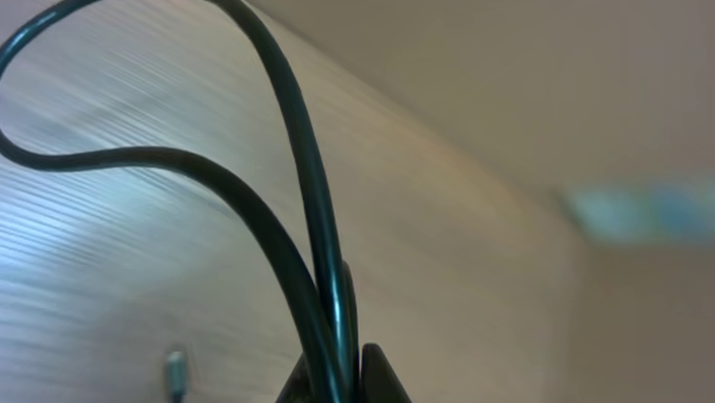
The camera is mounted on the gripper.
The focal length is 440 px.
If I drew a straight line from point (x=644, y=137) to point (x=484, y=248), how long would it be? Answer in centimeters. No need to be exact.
Approx. 19cm.
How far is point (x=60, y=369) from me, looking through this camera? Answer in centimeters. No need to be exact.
Approx. 28cm.
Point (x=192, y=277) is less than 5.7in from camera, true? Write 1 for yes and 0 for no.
0
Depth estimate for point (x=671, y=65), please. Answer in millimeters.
Approx. 318mm.
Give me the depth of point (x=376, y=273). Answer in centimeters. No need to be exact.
Approx. 41cm.
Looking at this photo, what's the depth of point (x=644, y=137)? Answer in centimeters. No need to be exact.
Approx. 41cm.
